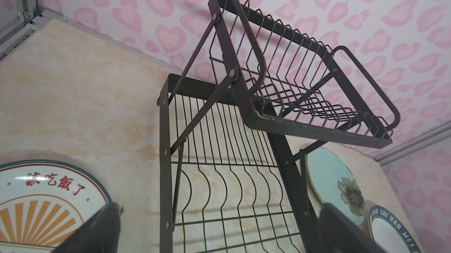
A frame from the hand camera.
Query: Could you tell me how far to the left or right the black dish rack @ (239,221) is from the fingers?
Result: Right: 3.9 cm.
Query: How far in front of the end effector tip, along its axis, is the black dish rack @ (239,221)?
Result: 17.4 cm.
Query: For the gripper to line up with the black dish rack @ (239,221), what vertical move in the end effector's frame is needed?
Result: Down: 26.7 cm.
